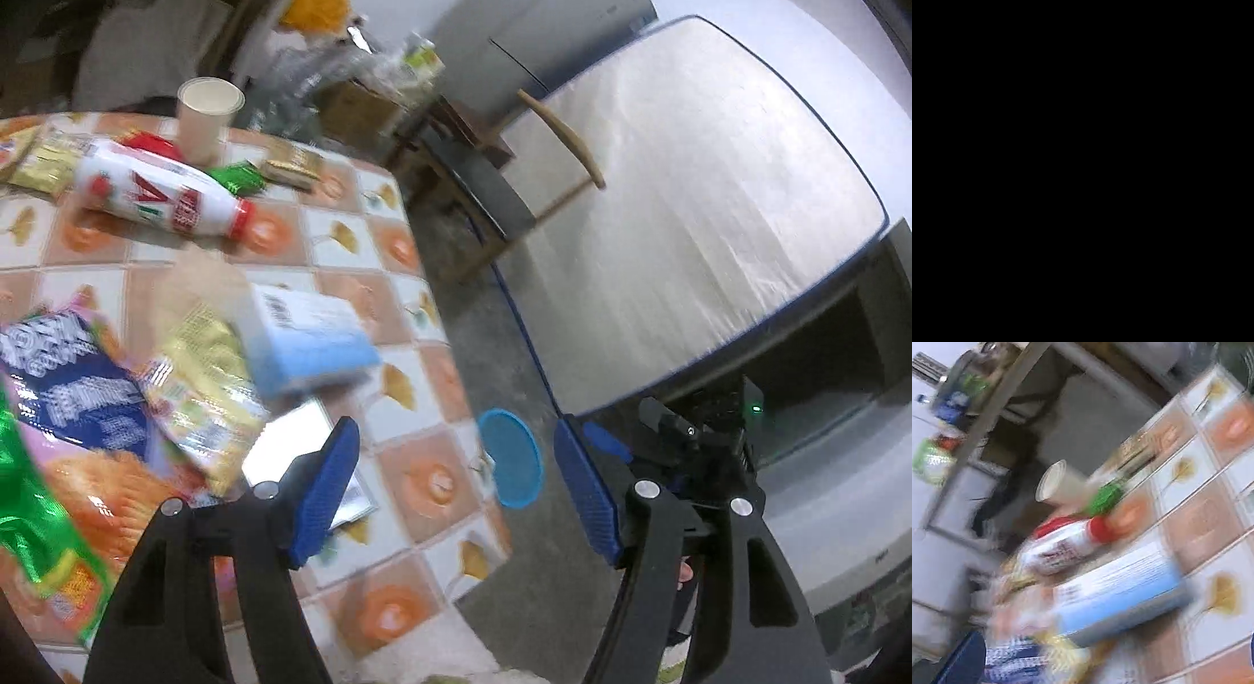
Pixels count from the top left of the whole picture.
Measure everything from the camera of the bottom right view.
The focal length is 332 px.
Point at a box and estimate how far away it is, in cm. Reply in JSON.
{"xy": [1120, 596], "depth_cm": 33.4}
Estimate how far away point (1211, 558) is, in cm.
32.9
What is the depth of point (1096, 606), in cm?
33.6
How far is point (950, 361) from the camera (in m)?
1.97
